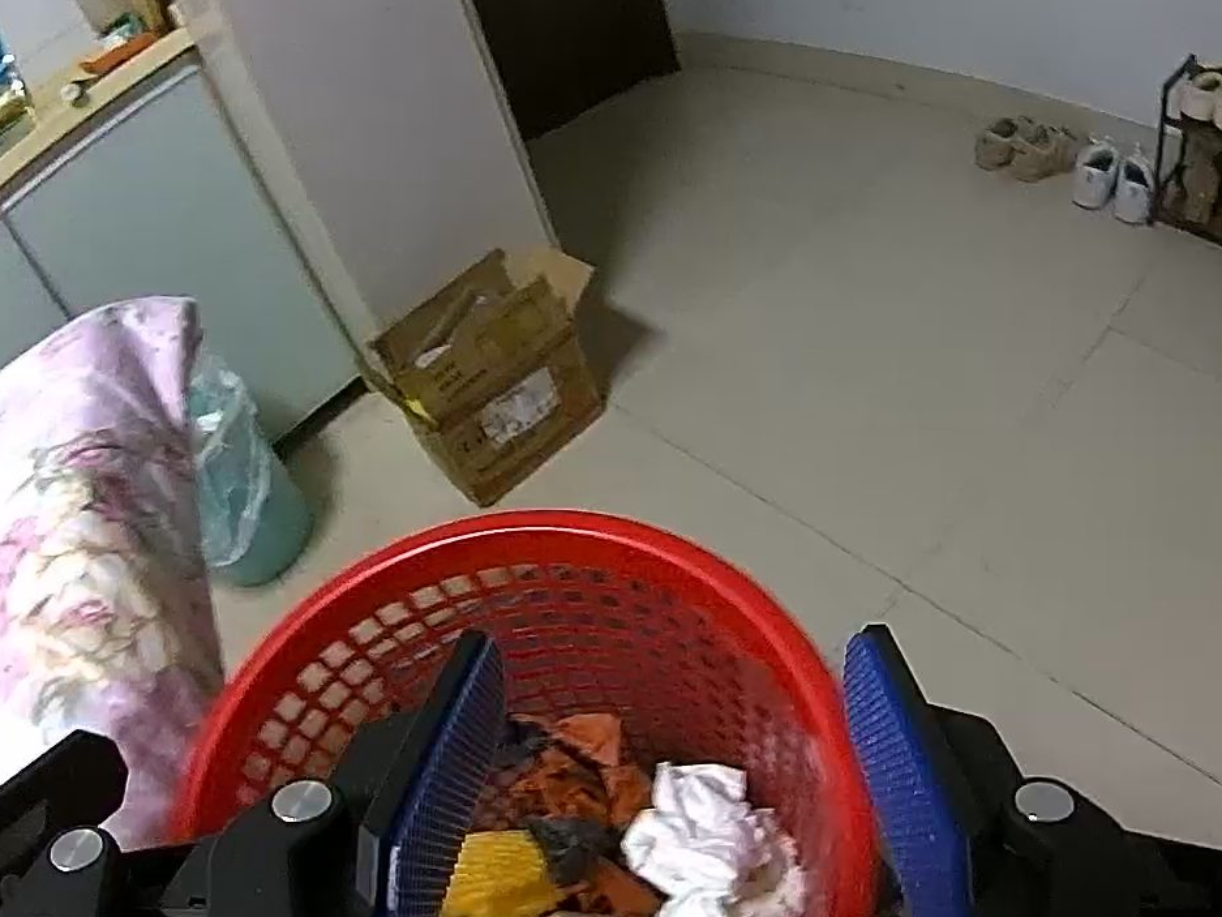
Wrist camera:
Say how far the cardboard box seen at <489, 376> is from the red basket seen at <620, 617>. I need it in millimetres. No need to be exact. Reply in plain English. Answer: The direct distance between the cardboard box seen at <489, 376> and the red basket seen at <620, 617> works out to 878 mm.
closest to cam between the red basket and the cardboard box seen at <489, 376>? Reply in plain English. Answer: Checking the red basket against the cardboard box seen at <489, 376>, the one with less depth is the red basket.
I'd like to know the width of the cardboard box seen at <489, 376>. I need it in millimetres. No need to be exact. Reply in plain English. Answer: The cardboard box seen at <489, 376> measures 298 mm across.
